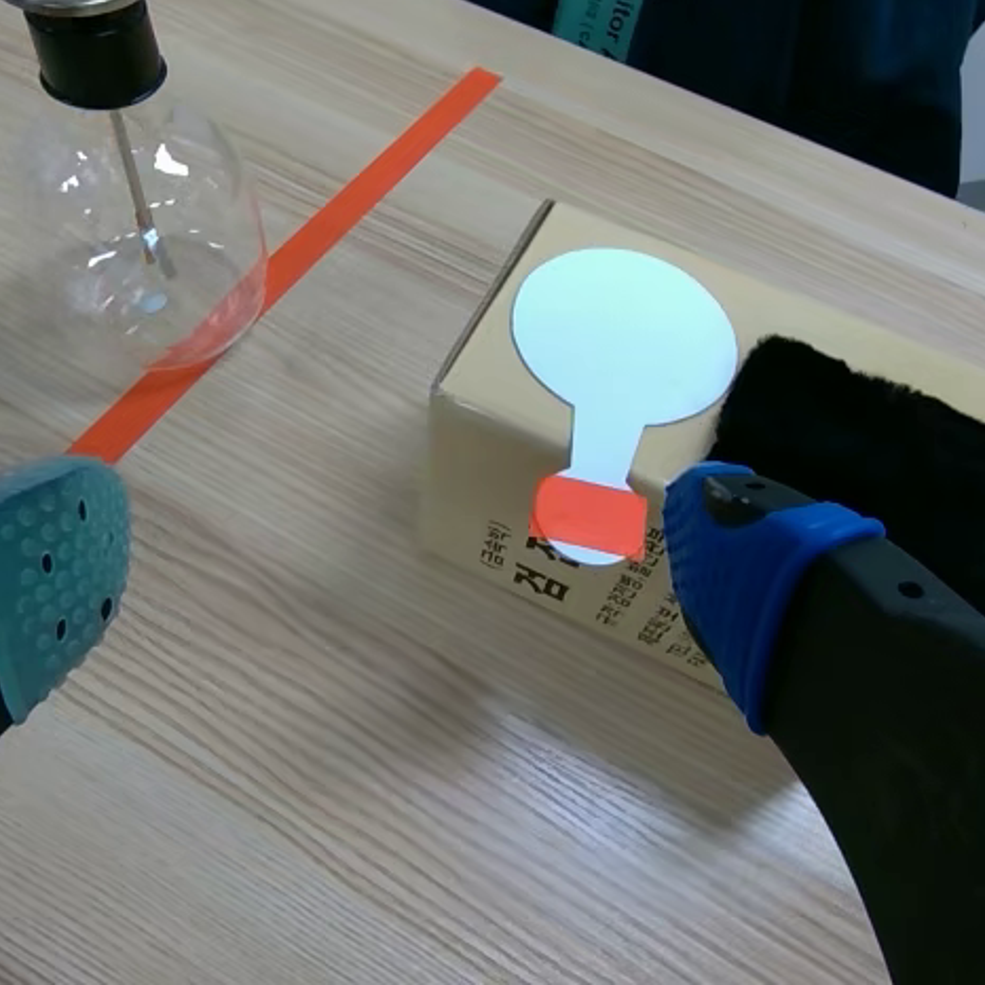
> Width across the black stopper at pixel [102, 64], please.
[1] 18 mm
[2] 70 mm
[3] 36 mm
3
> Give the depth of the black stopper at pixel [102, 64] relative to the camera.
[1] 259 mm
[2] 132 mm
1
> Depth reading at the box at pixel [495, 423]?
[1] 437 mm
[2] 242 mm
2
